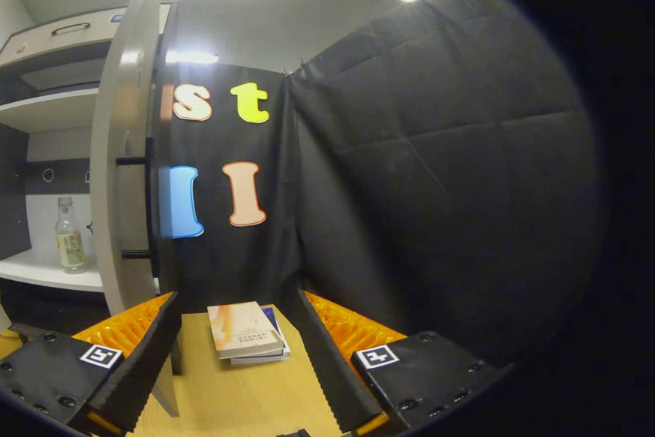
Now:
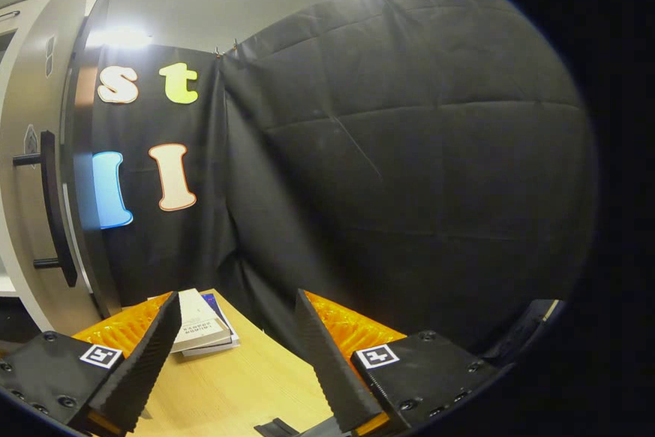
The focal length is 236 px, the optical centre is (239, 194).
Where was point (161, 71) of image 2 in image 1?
[233, 91]
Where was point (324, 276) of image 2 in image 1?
[384, 299]
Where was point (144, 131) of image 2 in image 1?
[218, 148]
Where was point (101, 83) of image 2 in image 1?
[176, 100]
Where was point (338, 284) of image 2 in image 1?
[397, 307]
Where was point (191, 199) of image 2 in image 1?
[261, 216]
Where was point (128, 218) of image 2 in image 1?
[199, 230]
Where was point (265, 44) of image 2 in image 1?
[330, 63]
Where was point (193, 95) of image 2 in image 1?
[264, 115]
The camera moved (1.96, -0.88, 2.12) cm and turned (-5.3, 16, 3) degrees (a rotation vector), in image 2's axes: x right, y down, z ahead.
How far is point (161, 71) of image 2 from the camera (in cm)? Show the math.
Match in image 1: (233, 91)
Lens distortion: too large to triangulate
Estimated depth ≈ 95.6 cm
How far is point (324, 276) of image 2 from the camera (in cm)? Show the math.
Match in image 1: (384, 299)
Lens distortion: too large to triangulate
Estimated depth ≈ 76.4 cm
